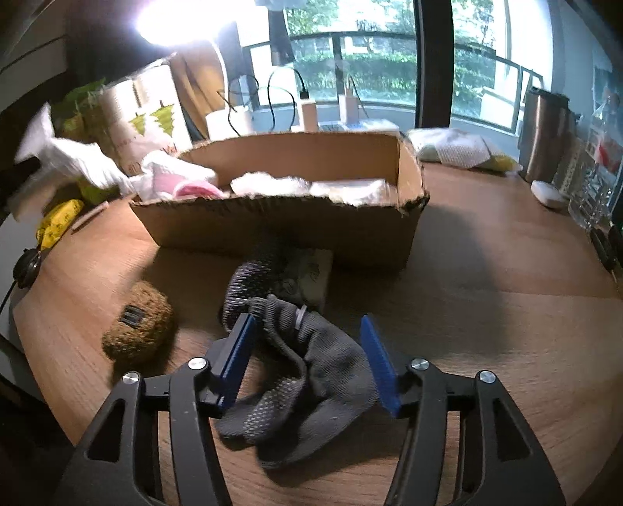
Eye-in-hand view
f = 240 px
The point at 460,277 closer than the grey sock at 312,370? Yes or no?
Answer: no
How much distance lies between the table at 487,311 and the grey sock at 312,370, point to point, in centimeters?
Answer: Around 13.7 centimeters, point to point.
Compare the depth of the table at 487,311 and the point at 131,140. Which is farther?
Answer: The point at 131,140 sits farther back.
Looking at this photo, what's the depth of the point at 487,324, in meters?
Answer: 0.133 meters.
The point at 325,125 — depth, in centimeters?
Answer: Roughly 38.4 centimeters from the viewpoint.
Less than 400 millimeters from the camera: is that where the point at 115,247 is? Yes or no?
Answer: yes
